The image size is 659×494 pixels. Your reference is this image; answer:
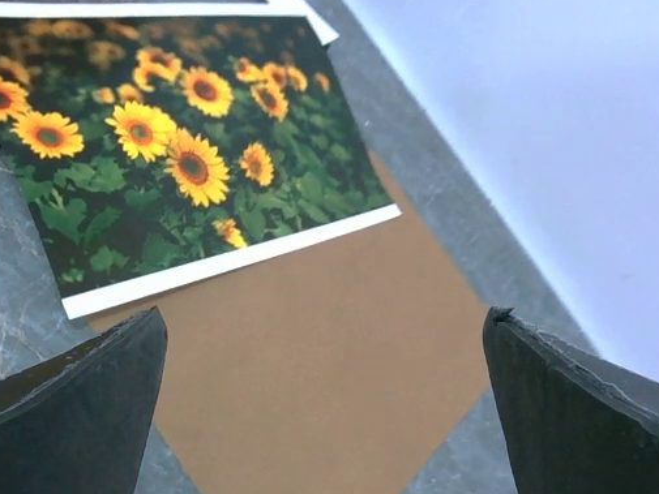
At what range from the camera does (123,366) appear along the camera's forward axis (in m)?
0.118

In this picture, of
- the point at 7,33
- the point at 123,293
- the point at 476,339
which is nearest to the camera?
the point at 123,293

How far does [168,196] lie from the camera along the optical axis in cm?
49.5

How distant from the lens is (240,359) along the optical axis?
482mm

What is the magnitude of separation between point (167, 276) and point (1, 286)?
0.397 feet

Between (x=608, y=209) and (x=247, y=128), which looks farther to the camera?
(x=608, y=209)

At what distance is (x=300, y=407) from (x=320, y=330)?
0.259 feet

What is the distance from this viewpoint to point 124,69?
524mm

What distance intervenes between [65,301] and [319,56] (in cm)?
42.6

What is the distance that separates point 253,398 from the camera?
18.56 inches

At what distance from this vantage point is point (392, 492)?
0.500 m

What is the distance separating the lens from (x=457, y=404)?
0.587 meters

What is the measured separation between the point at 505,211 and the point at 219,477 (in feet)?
1.776

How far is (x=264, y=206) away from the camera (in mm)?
560

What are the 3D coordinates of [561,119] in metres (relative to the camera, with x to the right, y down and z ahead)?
(0.297, -0.163, 0.721)

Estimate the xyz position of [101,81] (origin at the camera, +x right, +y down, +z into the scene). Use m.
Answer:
(-0.204, -0.148, 0.505)

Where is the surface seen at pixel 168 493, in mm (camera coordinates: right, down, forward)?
(-117, 180, 407)

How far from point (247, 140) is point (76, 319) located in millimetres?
244

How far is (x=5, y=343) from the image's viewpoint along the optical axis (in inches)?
15.58

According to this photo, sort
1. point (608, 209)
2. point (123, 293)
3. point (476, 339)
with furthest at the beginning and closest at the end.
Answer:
point (608, 209) → point (476, 339) → point (123, 293)

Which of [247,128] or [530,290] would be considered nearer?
[247,128]

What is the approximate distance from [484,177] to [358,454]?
455mm
